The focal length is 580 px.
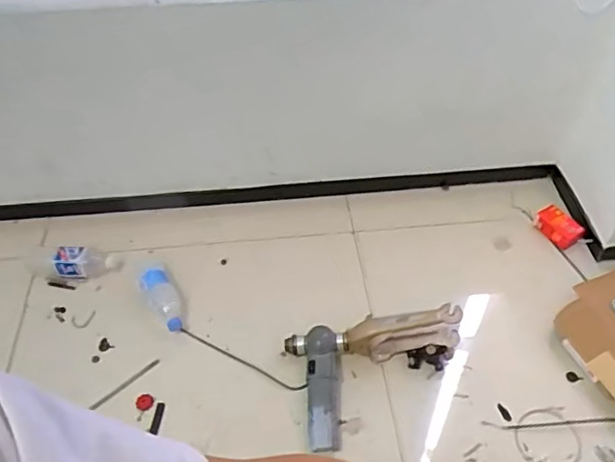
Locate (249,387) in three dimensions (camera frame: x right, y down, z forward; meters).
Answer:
(-0.119, 0.322, 1.201)

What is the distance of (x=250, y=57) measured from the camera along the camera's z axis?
1281 millimetres

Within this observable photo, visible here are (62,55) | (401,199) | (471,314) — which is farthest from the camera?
(471,314)

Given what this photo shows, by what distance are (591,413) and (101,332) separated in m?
1.021

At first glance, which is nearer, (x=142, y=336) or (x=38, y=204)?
(x=142, y=336)

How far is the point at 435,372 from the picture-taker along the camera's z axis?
47.34 inches

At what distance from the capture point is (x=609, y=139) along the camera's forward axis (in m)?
1.742

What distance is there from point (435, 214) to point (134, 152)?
779mm

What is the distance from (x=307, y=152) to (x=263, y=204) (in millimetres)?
182

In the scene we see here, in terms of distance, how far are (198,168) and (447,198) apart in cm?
65.8

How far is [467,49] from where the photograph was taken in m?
1.378

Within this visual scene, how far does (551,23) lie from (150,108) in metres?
0.947

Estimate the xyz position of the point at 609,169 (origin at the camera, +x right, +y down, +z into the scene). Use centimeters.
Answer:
(94.3, -19.3, 182.5)

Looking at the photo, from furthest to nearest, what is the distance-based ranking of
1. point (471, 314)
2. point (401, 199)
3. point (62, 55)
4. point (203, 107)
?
point (471, 314)
point (401, 199)
point (203, 107)
point (62, 55)

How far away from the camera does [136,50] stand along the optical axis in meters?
1.231

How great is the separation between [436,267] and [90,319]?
826 millimetres

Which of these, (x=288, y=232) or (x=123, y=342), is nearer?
(x=123, y=342)

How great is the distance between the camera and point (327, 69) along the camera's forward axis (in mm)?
1335

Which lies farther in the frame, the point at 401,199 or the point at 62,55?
the point at 401,199

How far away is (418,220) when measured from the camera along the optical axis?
1.495 meters

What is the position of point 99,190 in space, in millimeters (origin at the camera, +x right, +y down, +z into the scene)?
(-524, -102, 1472)

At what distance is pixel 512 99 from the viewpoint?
1574mm

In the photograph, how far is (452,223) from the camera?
1.496 meters
